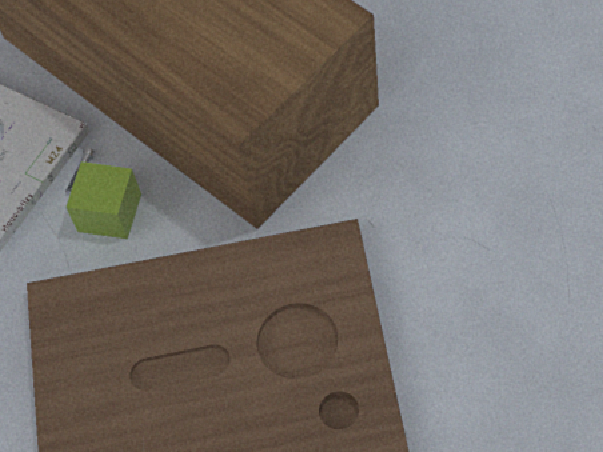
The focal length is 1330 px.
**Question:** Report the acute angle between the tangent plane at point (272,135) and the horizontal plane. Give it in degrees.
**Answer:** Around 90 degrees

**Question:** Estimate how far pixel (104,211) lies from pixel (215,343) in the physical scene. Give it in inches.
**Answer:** Around 3 inches

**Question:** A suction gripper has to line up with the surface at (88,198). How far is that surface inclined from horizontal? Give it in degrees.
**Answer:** Around 0 degrees

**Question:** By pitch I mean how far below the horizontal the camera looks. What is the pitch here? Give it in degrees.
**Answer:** Around 62 degrees

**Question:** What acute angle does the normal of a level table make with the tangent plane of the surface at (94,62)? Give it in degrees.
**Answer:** Around 0 degrees

